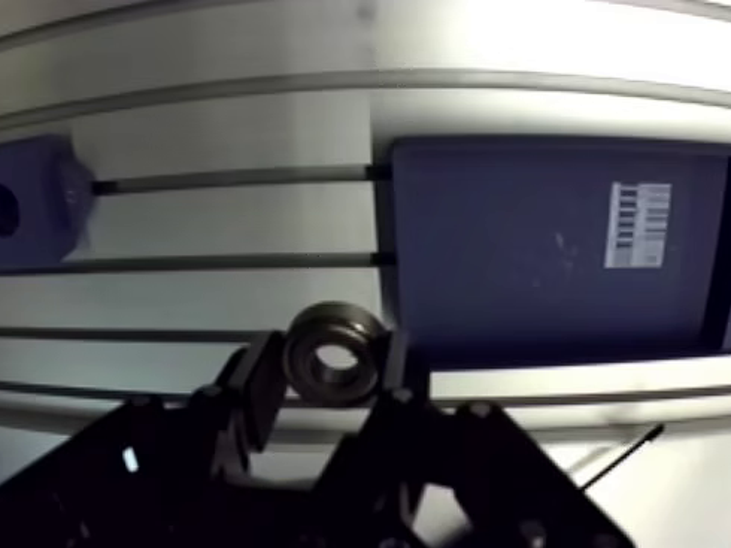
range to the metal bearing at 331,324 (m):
0.168
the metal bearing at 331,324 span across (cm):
2.8
